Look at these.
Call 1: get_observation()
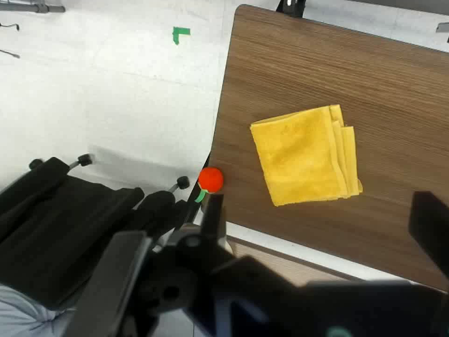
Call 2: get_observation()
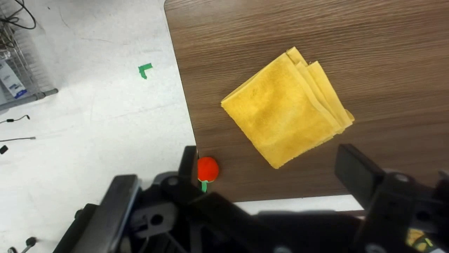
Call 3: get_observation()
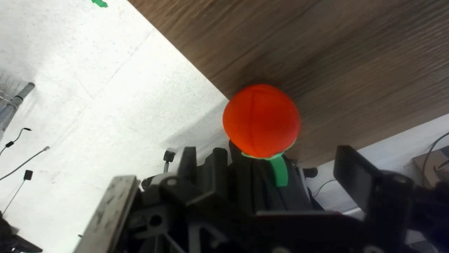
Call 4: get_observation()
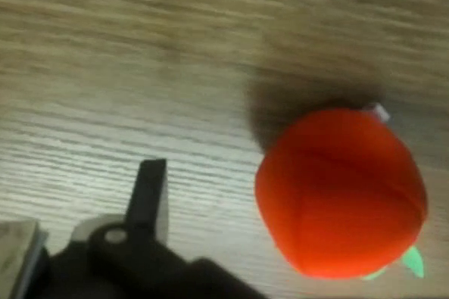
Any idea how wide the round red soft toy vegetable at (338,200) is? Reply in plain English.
Around 48 millimetres, I'd say.
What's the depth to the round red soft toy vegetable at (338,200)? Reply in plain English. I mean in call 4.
That's 148 millimetres.
